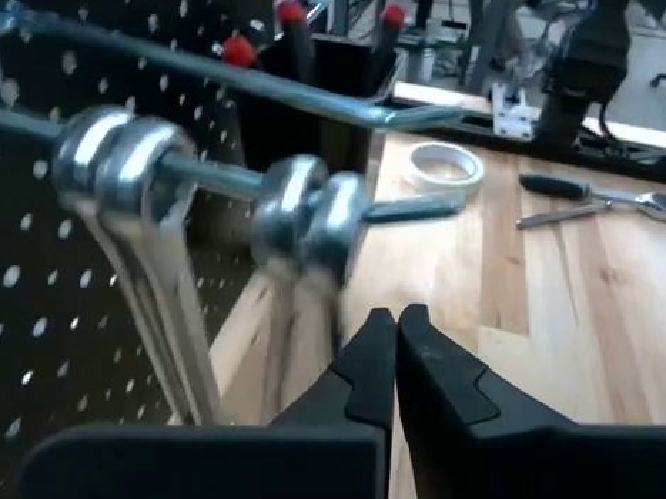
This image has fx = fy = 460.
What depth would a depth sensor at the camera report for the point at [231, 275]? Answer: about 0.363 meters
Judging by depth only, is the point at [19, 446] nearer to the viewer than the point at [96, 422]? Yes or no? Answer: yes
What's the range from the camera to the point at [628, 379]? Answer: about 0.362 meters
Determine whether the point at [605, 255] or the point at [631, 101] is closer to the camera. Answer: the point at [605, 255]
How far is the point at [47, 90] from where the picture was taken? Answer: about 0.150 meters
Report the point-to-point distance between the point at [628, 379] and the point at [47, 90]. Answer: about 0.423 meters
